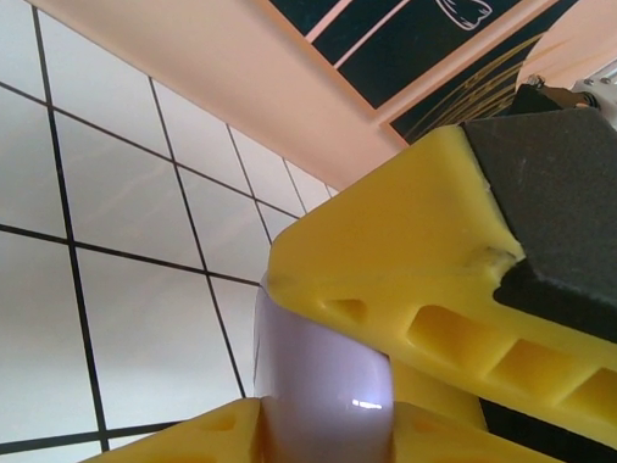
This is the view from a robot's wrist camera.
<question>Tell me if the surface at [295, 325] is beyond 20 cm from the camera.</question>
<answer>No</answer>
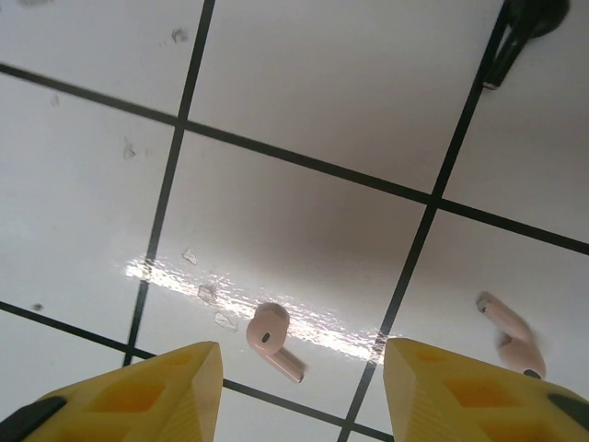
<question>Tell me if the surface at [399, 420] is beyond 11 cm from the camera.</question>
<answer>No</answer>
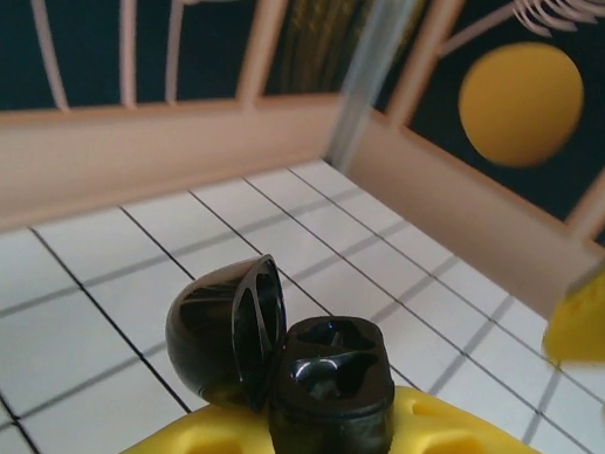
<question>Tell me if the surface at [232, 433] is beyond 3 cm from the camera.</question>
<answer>Yes</answer>
